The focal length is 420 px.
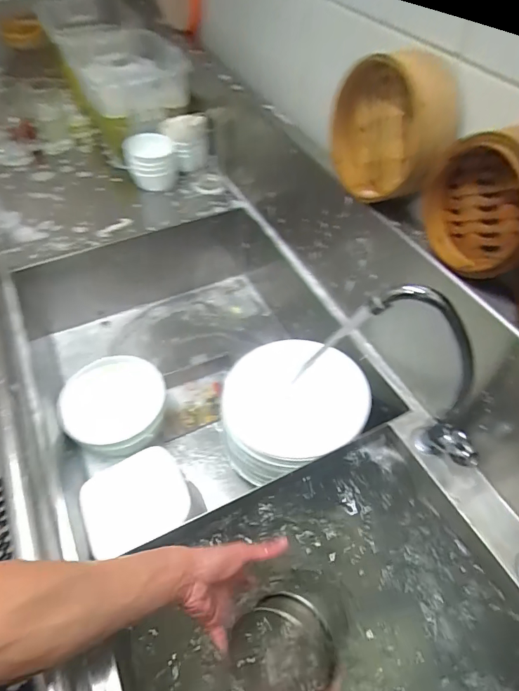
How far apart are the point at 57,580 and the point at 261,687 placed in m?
0.281

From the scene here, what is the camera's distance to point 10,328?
70.2 cm

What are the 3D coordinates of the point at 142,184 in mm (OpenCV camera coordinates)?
(-278, -381, 995)

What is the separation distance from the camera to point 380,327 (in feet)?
2.199

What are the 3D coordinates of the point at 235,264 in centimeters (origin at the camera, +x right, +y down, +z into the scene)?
(-6.1, -20.4, 105.6)

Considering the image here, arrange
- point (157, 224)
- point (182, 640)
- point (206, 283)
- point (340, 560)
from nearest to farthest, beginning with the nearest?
point (182, 640)
point (340, 560)
point (157, 224)
point (206, 283)

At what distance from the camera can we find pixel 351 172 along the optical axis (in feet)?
2.001

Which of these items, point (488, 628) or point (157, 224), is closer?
point (488, 628)

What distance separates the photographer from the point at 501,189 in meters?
0.450

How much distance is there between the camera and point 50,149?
1169 mm

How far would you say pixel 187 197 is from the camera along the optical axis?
98.3cm

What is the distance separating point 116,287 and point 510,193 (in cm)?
81.4

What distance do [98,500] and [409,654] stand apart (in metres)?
0.469

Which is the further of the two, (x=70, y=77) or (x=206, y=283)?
(x=70, y=77)

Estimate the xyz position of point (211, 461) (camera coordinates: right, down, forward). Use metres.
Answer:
(-0.091, 0.221, 0.780)

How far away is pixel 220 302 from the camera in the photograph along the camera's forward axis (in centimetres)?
105.1

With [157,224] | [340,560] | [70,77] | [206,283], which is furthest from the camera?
[70,77]

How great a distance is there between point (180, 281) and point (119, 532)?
0.611 metres

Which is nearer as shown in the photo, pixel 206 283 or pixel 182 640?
pixel 182 640

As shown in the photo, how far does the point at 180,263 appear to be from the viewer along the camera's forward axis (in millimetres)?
1009

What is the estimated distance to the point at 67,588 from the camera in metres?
0.352

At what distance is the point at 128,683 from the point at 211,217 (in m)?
0.833

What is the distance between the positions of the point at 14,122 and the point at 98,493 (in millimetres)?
1033
